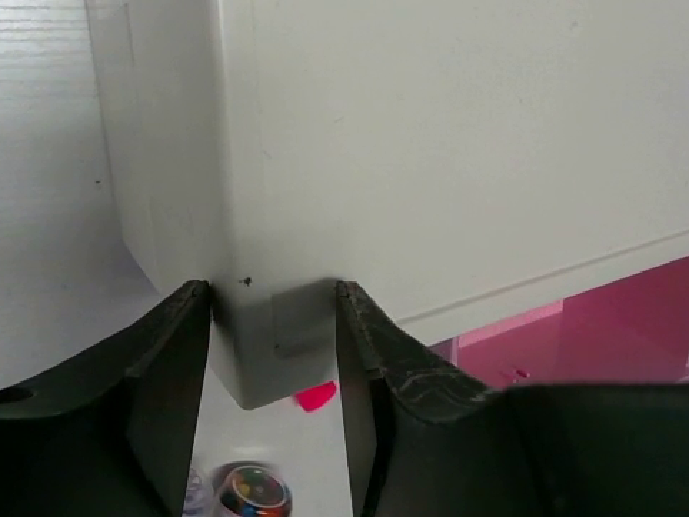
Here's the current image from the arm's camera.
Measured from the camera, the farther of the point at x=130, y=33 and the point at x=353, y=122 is the point at x=130, y=33.
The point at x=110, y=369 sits 0.08 metres from the camera.
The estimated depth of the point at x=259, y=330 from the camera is 0.14 metres.
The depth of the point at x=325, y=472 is 0.40 metres.
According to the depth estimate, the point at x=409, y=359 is 0.09 metres from the camera.
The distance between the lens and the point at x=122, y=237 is 0.26 metres.
